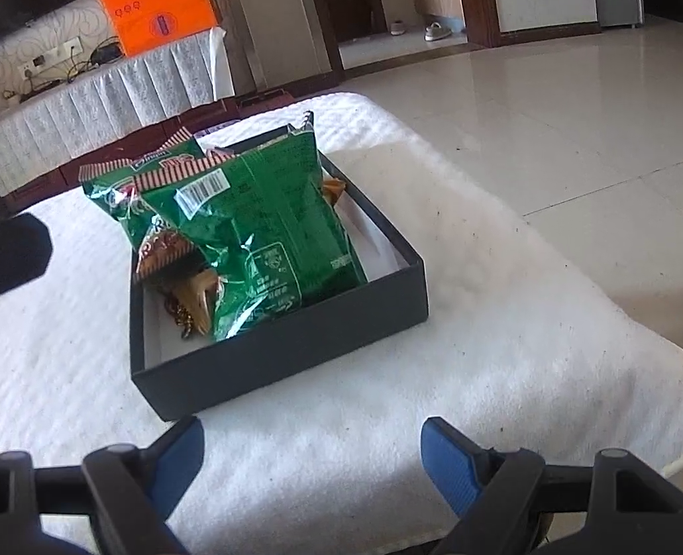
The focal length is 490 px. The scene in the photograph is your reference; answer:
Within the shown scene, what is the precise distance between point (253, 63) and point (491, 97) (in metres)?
1.06

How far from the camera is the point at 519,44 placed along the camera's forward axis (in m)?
2.45

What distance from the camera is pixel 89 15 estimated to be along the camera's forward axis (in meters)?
1.76

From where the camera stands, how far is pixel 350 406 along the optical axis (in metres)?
0.23

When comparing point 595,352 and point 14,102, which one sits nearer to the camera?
point 595,352

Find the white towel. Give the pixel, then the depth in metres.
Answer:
(503, 310), 0.259 metres

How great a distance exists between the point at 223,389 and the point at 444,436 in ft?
0.53

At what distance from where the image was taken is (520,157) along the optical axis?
4.492 feet

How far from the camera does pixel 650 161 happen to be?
1228 millimetres

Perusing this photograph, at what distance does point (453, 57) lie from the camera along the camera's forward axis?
2.48 m

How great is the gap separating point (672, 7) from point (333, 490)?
3.87 m

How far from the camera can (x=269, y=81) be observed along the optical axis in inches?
86.19

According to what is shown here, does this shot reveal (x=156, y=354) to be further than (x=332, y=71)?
No

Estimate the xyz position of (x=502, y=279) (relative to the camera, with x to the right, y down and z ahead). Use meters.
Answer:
(0.095, 0.001, 0.280)

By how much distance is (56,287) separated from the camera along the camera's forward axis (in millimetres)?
412

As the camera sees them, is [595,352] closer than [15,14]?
Yes

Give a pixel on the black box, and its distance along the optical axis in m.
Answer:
(277, 355), 0.245 m

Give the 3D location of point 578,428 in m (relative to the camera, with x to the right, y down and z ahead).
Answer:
(0.115, 0.071, 0.210)

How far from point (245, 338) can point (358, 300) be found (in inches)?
2.29
